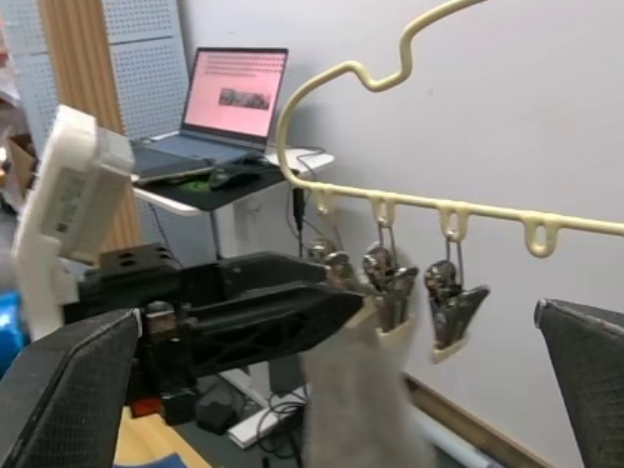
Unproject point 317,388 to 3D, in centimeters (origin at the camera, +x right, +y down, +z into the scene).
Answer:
(0.3, 7.3, 27.1)

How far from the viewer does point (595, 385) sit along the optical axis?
0.290 feet

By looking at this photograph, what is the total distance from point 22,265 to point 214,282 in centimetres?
7.0

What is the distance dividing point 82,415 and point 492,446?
125.5 centimetres

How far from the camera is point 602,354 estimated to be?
87 mm

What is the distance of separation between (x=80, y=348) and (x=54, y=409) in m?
0.013

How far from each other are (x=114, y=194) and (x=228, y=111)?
1246mm

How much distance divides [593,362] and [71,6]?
1.498 feet

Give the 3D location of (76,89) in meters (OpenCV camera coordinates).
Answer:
(-0.189, -0.115, 0.458)

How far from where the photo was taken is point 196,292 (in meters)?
0.221

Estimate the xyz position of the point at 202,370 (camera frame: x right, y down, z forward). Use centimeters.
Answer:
(-3.8, 4.7, 19.7)

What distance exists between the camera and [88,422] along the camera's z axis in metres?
0.077

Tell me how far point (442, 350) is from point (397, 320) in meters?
0.023

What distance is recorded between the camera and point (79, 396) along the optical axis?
0.075 meters

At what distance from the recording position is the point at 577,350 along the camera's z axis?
0.095 meters

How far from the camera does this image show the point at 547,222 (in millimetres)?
202

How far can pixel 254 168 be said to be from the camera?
119.0cm

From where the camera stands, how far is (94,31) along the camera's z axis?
1.498 feet
